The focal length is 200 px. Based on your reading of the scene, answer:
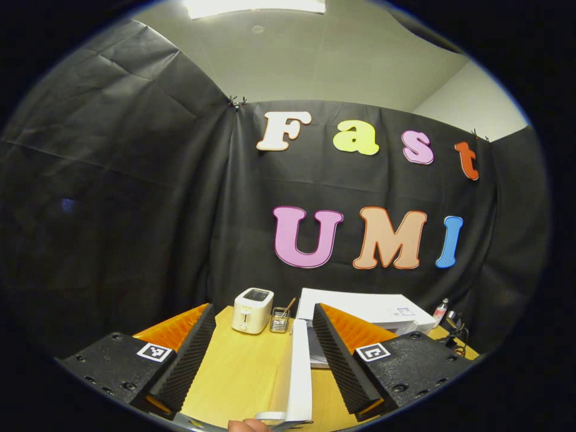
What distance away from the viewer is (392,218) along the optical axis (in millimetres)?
774

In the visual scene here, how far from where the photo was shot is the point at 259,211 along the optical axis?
89.7 centimetres

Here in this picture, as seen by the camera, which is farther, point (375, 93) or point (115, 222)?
point (375, 93)

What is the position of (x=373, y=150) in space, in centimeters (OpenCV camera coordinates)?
(43.4, -36.7, 84.0)

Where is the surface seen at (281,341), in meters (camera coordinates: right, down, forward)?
(-0.009, 0.534, 0.576)

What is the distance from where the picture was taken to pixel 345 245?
0.804m

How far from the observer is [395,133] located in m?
0.823

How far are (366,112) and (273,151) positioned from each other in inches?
24.06

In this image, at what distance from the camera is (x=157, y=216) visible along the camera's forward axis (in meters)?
0.556

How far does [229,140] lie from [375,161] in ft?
2.582

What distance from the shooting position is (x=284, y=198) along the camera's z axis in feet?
2.899

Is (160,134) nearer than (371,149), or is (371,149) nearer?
(160,134)

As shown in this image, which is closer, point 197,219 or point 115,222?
point 115,222

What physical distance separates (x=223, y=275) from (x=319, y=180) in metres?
0.689

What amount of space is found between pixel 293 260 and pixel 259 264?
0.160 meters

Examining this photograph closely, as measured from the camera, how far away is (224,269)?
0.861 m

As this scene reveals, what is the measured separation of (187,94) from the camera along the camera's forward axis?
1.851ft
